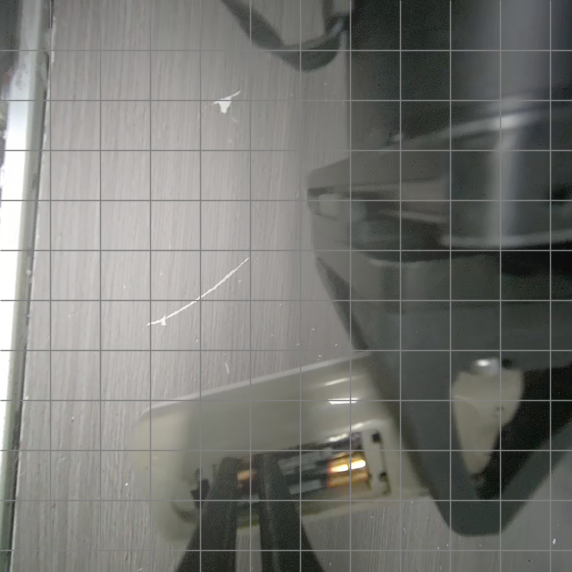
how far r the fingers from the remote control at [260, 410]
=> 0.7 inches
